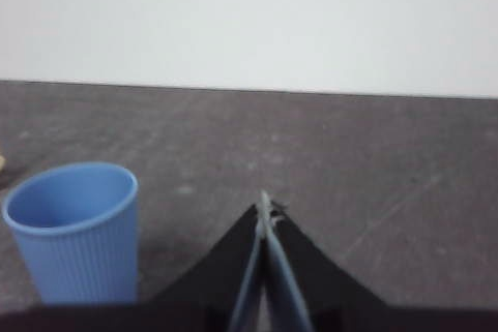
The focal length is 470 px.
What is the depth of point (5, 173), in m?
0.540
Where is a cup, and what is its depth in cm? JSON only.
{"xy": [77, 233], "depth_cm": 27.5}
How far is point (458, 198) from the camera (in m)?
0.484
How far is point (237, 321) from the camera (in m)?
0.085
